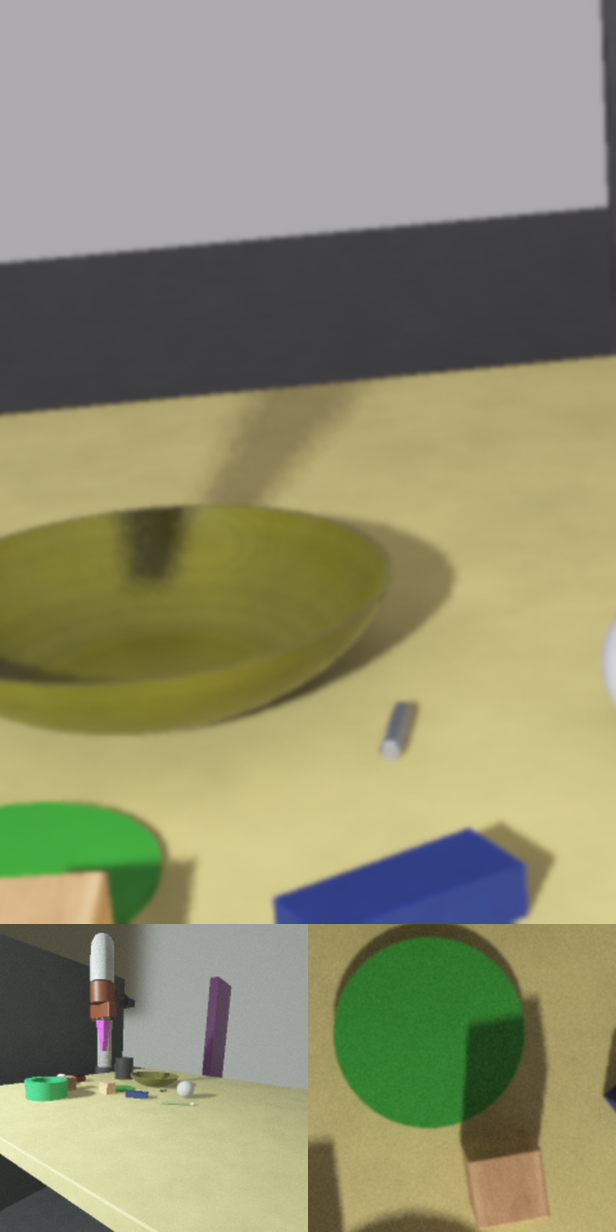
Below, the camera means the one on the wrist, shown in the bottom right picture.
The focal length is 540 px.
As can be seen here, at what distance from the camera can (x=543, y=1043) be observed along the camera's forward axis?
283 mm

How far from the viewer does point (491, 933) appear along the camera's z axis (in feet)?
0.89

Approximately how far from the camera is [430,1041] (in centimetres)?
27.3

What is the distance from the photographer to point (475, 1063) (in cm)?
27.7

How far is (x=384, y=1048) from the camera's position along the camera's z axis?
271 millimetres

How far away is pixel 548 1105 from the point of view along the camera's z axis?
0.29 meters
